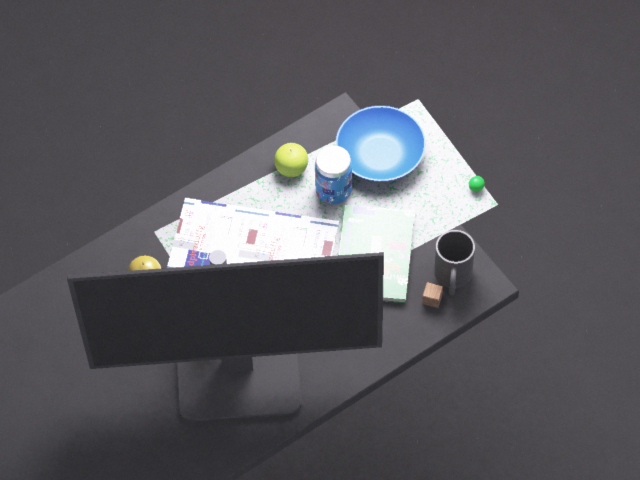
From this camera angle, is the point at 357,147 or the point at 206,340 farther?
the point at 357,147

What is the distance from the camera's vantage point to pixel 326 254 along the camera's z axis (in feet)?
12.01

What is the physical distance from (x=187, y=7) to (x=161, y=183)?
532mm

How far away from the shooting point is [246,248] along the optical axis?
12.042ft

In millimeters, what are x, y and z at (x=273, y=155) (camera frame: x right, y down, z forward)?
(-90, -163, 3777)

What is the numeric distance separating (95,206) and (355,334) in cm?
141.8

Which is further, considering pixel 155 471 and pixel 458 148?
pixel 458 148

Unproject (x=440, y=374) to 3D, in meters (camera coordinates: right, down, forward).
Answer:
(0.273, 0.305, 4.434)

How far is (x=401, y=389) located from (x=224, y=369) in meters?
0.97

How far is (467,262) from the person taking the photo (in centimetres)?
355.1

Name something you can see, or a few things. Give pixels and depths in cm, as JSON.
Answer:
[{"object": "jar", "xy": [333, 175], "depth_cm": 362.9}, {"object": "bowl", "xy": [382, 142], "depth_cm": 378.3}]

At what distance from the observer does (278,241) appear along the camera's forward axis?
3677mm

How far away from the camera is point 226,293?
3260 mm

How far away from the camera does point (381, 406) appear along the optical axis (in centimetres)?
439.6

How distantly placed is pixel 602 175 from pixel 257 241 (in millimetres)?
1306

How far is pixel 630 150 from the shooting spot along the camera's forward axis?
4737 millimetres

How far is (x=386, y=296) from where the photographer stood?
359.4 cm
